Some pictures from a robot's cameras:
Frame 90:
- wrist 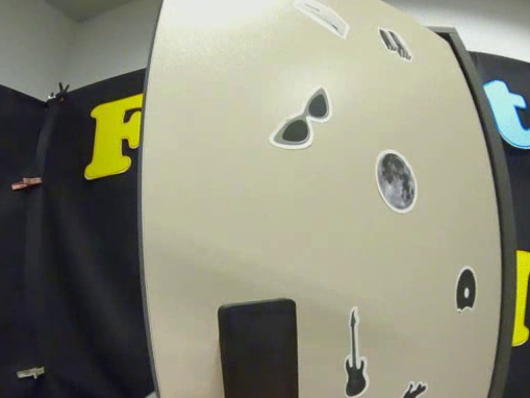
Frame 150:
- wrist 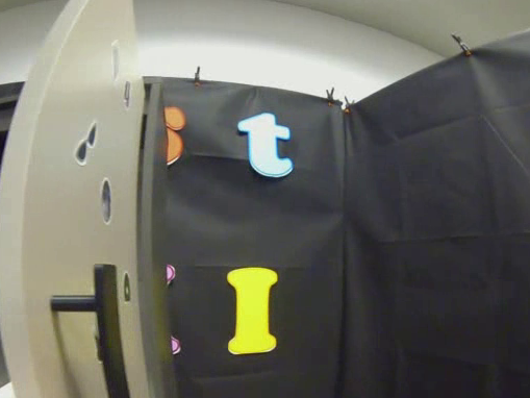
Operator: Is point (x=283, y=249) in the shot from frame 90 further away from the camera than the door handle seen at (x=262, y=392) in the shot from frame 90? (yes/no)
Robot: yes
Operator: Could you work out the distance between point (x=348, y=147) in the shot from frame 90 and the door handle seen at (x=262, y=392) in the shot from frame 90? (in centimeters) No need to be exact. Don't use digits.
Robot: thirteen centimetres
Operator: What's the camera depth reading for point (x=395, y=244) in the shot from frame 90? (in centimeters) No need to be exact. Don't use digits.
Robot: sixteen centimetres
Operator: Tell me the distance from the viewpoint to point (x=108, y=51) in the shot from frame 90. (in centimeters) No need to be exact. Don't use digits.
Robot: eighty-four centimetres
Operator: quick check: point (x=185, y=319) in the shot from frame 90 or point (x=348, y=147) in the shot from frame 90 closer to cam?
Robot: point (x=185, y=319) in the shot from frame 90
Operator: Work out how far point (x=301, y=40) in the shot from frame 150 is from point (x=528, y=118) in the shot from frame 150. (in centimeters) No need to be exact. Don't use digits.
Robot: one hundred twenty-two centimetres
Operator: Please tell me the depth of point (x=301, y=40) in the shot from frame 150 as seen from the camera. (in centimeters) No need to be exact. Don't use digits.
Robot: one hundred fifty-five centimetres
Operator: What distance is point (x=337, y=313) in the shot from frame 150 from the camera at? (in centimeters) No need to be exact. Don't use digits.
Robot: one hundred seventeen centimetres
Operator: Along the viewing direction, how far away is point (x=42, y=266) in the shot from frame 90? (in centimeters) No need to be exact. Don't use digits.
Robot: fifty-three centimetres
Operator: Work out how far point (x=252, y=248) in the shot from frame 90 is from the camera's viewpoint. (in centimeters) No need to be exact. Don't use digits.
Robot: thirteen centimetres
